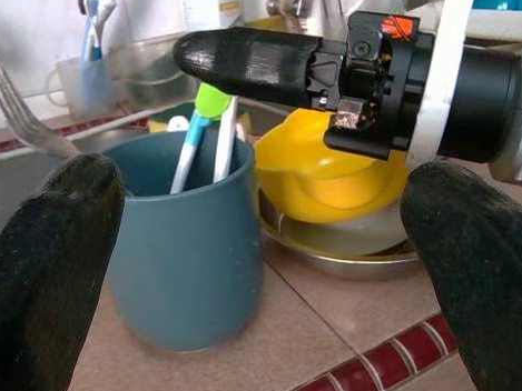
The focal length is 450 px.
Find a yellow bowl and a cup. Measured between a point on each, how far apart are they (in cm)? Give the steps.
Yellow bowl: at (317, 183), depth ≈ 24.1 cm
Cup: at (186, 267), depth ≈ 20.7 cm
Offset across the image ≈ 7.7 cm
Depth offset = 24.1 - 20.7 = 3.4 cm
Distance = sqrt(offset across the image^2 + depth offset^2) = sqrt(7.7^2 + 3.4^2) = 8.4 cm
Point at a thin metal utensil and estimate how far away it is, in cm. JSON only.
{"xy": [2, 91], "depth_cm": 20.9}
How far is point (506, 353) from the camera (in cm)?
6.7
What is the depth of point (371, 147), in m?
0.188
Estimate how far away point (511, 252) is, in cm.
6.7
